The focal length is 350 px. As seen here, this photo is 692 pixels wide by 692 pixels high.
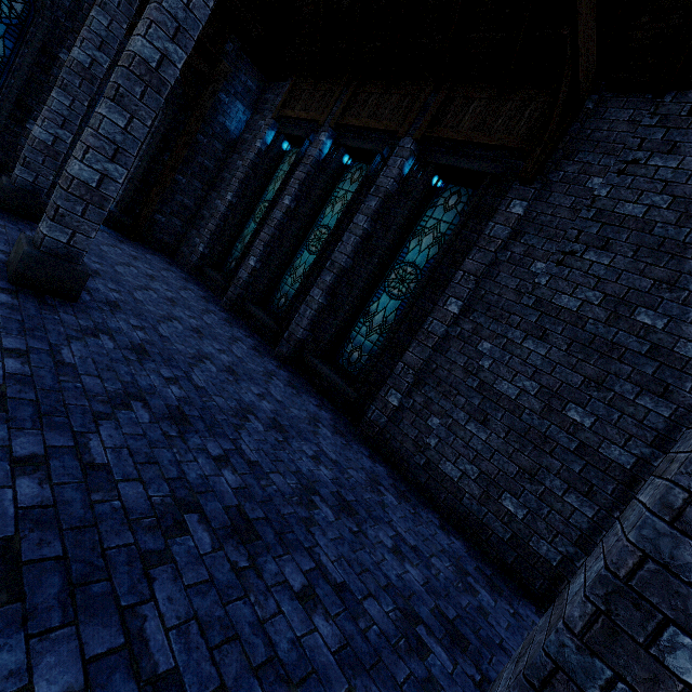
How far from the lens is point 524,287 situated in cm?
554

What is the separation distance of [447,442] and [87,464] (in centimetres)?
474

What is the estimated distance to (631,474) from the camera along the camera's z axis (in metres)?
4.27

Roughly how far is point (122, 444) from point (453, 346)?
488 centimetres

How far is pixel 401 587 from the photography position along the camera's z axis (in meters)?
3.26

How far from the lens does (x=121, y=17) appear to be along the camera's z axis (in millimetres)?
6582

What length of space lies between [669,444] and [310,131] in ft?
34.9

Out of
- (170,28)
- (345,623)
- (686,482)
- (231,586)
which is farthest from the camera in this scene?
(170,28)

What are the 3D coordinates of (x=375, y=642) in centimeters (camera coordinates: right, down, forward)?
(22, 218, 254)

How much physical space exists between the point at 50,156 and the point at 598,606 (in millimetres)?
10123

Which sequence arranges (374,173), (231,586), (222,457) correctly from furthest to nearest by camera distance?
(374,173) → (222,457) → (231,586)

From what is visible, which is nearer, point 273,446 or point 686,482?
point 686,482

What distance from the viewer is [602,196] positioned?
523 cm

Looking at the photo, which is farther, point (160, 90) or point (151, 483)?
point (160, 90)

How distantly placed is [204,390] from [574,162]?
6.69 m

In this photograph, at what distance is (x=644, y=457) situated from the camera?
13.9 ft

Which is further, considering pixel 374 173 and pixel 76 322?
pixel 374 173

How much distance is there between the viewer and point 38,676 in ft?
4.74

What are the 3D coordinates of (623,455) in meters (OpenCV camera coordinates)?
(3.49, 1.38, 4.36)

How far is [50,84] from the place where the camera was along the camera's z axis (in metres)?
8.83

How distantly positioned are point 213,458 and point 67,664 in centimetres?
192

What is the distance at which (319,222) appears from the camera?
9383mm

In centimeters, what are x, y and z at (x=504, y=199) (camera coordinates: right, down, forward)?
(276, -256, 604)
